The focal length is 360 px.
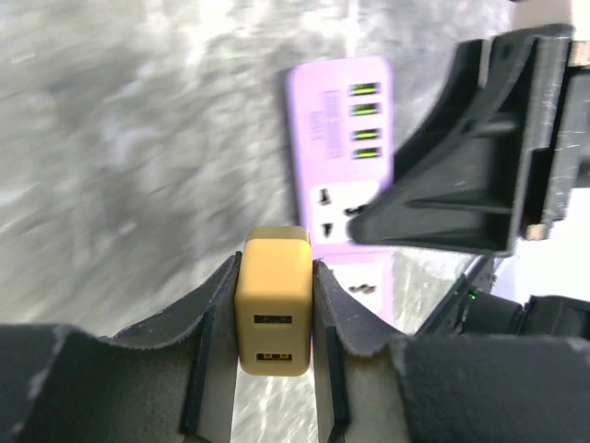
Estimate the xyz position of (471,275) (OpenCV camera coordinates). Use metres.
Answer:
(0.239, 0.069, 0.482)

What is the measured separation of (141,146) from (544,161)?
0.180 metres

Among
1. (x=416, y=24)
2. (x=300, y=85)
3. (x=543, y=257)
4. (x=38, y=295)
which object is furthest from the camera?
(x=543, y=257)

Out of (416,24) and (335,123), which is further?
(416,24)

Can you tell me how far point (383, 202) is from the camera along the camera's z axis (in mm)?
187

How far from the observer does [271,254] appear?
0.416ft

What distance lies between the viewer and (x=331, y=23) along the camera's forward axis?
0.216m

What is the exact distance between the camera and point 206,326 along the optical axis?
8.3 centimetres

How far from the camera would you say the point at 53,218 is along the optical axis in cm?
13.5

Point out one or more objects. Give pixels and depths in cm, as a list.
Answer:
- yellow USB plug [273,309]: 9.2 cm
- purple power strip [346,157]: 18.8 cm

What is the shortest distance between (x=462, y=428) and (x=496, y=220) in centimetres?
17.5

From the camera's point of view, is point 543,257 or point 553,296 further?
point 543,257

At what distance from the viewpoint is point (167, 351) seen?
0.107ft

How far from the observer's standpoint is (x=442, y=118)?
0.678 feet

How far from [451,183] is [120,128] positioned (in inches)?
6.05

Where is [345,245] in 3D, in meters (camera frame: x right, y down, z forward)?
(0.029, 0.012, 0.207)

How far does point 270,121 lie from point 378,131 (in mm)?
59

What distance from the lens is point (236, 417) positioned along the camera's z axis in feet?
0.209
